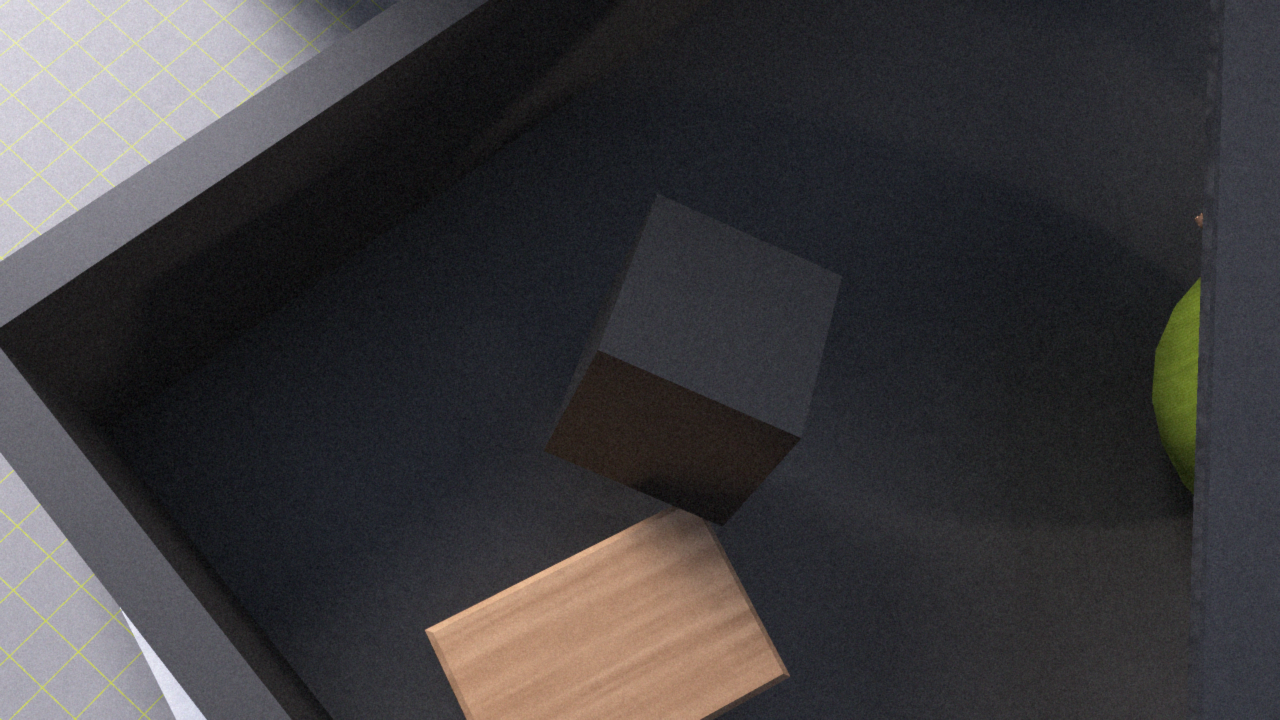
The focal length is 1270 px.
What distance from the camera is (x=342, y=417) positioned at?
0.287 m

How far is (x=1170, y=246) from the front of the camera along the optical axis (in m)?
0.327

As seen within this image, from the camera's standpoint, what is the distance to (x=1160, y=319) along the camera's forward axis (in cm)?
32.0

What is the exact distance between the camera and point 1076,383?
312 mm

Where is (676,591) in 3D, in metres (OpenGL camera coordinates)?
(0.007, -0.045, -0.245)

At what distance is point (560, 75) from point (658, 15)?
0.105 ft

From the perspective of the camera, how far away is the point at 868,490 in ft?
0.977

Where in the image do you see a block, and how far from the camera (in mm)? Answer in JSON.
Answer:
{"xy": [615, 634], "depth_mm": 241}

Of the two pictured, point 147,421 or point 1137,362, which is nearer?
point 147,421

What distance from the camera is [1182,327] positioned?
0.274m

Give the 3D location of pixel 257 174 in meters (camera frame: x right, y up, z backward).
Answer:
(-0.069, 0.034, -0.231)

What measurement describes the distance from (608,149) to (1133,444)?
147mm

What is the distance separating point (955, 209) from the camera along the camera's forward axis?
321mm

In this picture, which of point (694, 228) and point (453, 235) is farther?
point (453, 235)

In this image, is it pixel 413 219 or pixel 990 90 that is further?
pixel 990 90

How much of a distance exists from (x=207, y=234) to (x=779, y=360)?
0.355ft

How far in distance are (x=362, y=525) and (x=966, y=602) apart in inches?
5.44

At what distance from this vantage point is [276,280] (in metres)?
0.277
